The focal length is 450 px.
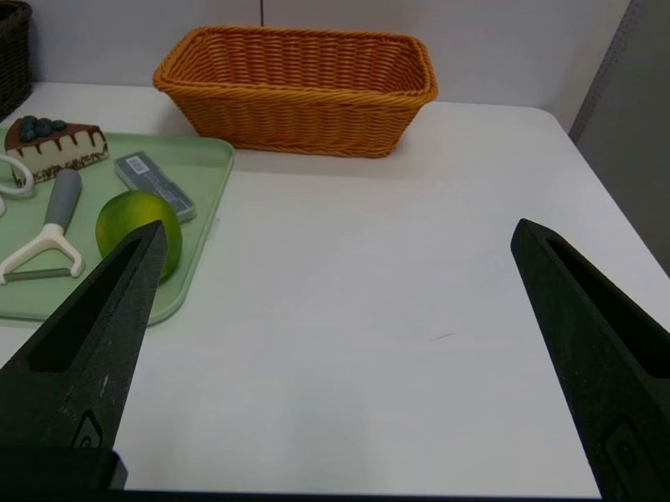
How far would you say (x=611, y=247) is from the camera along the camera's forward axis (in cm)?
43.0

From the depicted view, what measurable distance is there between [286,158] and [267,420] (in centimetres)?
31.0

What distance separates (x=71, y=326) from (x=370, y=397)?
0.808 feet

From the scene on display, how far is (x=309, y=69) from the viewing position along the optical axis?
0.587 metres

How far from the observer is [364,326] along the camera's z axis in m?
0.343

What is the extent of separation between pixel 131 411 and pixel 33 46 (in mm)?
582

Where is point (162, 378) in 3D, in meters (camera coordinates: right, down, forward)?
(-0.117, 0.086, 0.297)

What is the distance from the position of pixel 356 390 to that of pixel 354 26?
1.537 ft

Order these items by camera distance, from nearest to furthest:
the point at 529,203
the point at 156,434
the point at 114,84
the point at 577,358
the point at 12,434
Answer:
the point at 12,434 < the point at 577,358 < the point at 156,434 < the point at 529,203 < the point at 114,84

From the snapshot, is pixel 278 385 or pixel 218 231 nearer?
pixel 278 385

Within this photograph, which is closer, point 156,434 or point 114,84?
point 156,434

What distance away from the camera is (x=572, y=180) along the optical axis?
51.0 centimetres

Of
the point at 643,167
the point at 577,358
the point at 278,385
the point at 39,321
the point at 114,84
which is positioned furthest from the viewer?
the point at 643,167

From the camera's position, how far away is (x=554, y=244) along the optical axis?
0.108 m

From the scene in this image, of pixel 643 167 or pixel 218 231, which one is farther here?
pixel 643 167

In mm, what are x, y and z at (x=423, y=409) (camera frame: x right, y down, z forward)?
(57, 102, 296)

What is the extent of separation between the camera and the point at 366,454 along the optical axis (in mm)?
271

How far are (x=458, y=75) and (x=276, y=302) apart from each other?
437 mm

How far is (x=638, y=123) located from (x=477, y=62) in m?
0.286

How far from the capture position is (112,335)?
0.266 ft

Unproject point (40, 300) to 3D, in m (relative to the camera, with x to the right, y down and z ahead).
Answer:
(-0.229, 0.039, 0.334)

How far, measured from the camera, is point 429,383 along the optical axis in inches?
12.25

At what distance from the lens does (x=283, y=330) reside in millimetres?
334
